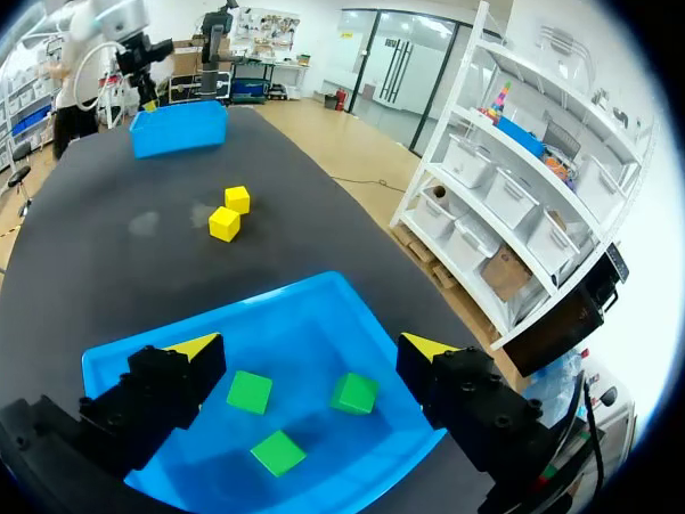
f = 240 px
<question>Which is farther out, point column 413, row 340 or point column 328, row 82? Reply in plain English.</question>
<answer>As for point column 413, row 340 and point column 328, row 82, the farther away is point column 328, row 82.</answer>
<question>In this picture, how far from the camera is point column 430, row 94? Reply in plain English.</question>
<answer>The camera is separated from point column 430, row 94 by 7.6 ft.</answer>
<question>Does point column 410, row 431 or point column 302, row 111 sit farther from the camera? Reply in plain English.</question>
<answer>As for point column 410, row 431 and point column 302, row 111, the farther away is point column 302, row 111.</answer>
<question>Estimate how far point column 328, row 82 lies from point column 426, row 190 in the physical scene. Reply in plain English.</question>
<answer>From point column 426, row 190 to point column 328, row 82 it is 9.6 ft.</answer>
